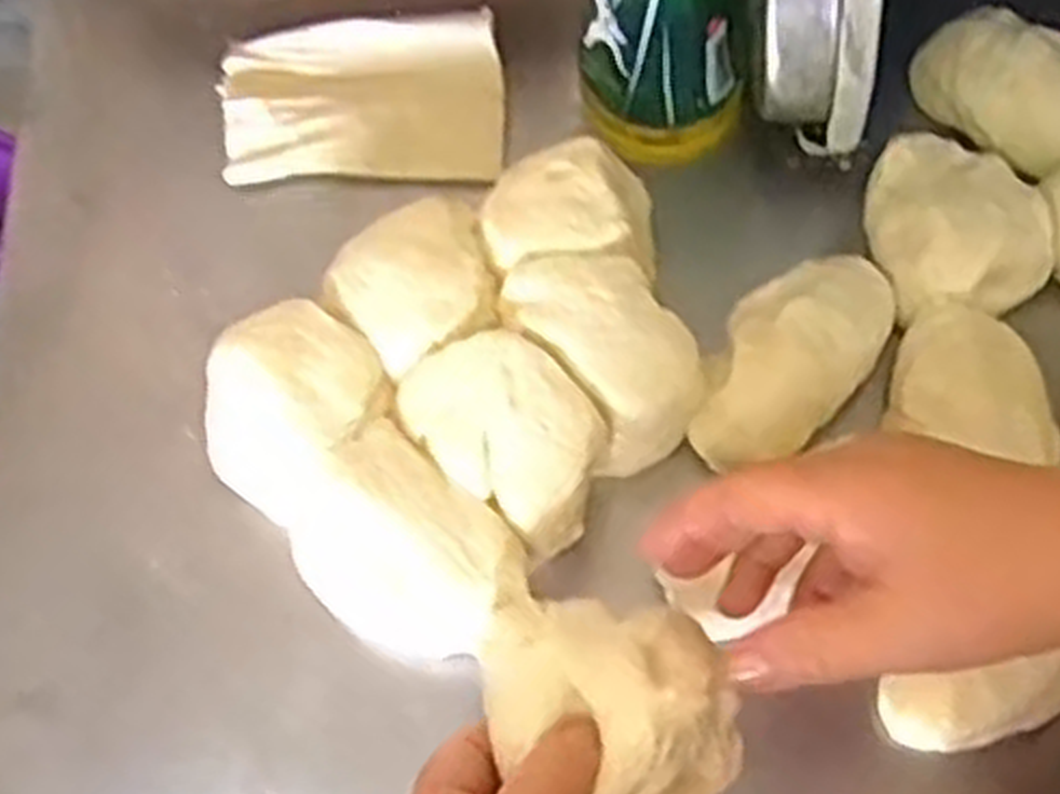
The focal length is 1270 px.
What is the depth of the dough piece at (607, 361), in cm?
48.6
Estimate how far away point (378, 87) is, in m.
0.538
